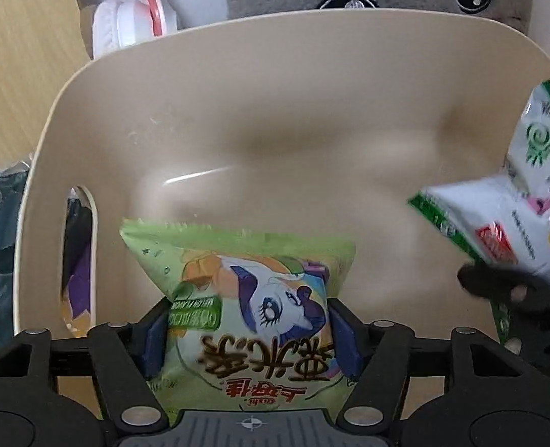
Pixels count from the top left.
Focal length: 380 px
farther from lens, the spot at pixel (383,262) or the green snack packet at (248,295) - the spot at pixel (383,262)
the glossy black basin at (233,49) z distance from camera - no glossy black basin in this image
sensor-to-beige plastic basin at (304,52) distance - 18.3 centimeters
